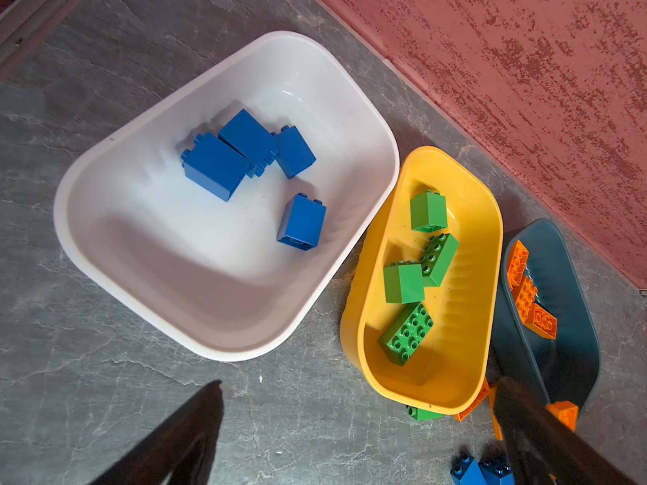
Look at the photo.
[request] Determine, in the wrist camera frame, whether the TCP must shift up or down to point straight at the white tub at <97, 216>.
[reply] Nudge it up.
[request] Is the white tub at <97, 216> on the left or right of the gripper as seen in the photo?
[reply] Left, I think.
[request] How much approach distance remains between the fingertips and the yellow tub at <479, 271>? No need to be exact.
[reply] Around 23 cm to go.
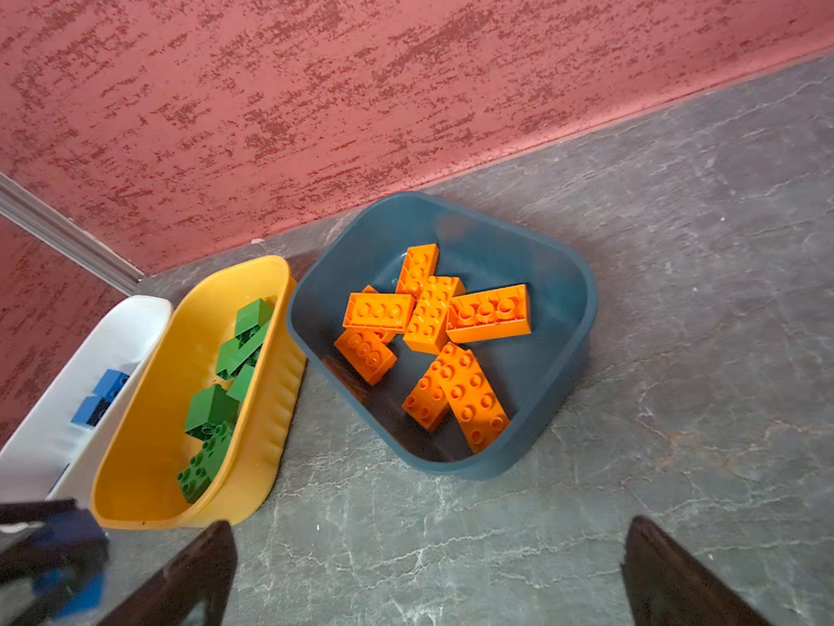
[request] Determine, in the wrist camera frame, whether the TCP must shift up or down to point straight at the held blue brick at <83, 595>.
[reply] Nudge it down.
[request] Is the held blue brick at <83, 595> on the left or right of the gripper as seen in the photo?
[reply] Left, I think.
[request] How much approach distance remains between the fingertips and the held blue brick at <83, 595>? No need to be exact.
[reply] Around 6 cm to go.
